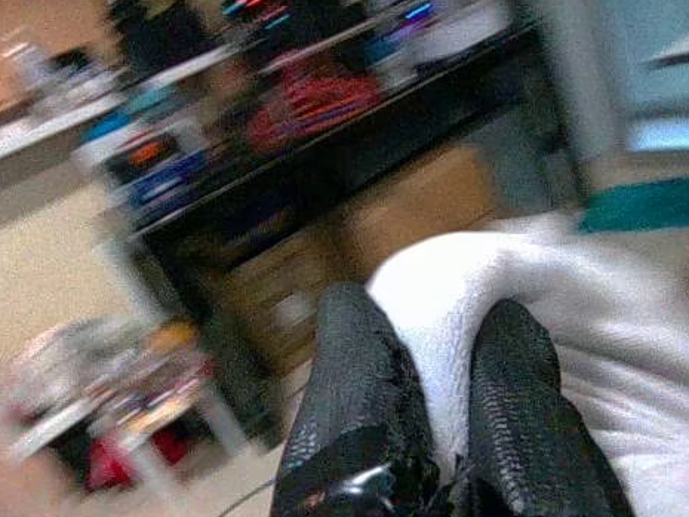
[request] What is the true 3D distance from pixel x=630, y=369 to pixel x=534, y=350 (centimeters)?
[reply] about 4.5 centimeters
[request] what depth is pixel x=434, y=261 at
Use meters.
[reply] about 0.091 meters
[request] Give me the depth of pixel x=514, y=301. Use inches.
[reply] about 3.4 inches
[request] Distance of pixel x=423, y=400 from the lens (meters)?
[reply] about 0.070 meters
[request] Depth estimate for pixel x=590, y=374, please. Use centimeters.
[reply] about 11.0 centimeters
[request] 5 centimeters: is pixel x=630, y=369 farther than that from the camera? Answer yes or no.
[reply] yes
